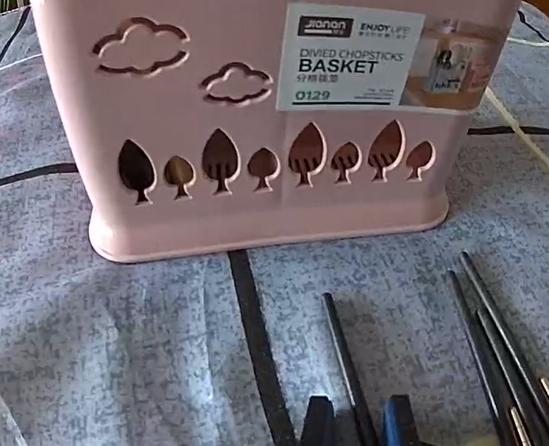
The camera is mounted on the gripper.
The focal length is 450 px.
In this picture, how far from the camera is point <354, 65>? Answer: Maybe 12.3cm.
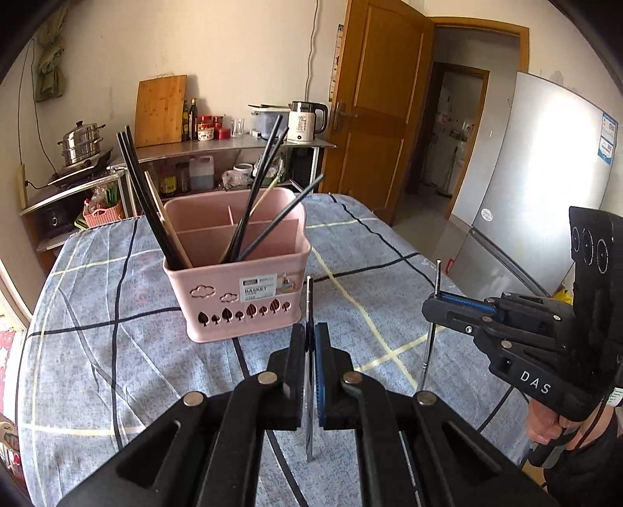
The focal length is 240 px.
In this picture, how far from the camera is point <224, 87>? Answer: Maybe 109.7cm.
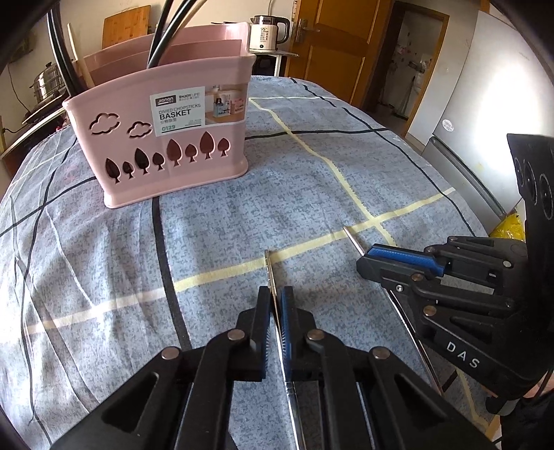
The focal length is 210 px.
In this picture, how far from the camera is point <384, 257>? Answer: Maybe 13.6cm.
